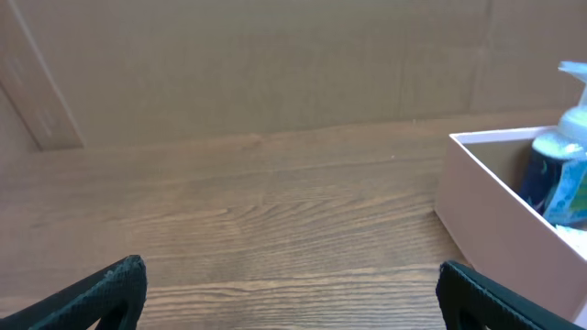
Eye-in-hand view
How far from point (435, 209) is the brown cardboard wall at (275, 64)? about 36.9 cm
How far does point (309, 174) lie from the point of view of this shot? about 46.6 cm
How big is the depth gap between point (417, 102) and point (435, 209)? about 23.1 cm
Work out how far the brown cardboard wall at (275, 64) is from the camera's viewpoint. about 55.2 cm
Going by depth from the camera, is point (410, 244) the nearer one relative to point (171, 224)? yes
